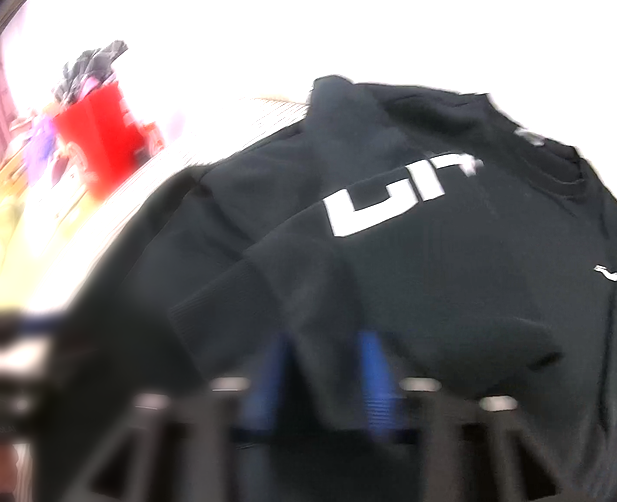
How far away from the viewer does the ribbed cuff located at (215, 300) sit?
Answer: 13.5 cm
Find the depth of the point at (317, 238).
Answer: 15.6 cm
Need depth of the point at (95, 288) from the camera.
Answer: 14.8 cm
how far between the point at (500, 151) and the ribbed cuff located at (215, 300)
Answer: 33.3 cm
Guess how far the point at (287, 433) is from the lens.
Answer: 9.8 cm
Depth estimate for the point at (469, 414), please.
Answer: 5.5 cm
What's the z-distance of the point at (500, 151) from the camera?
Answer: 24.6 cm
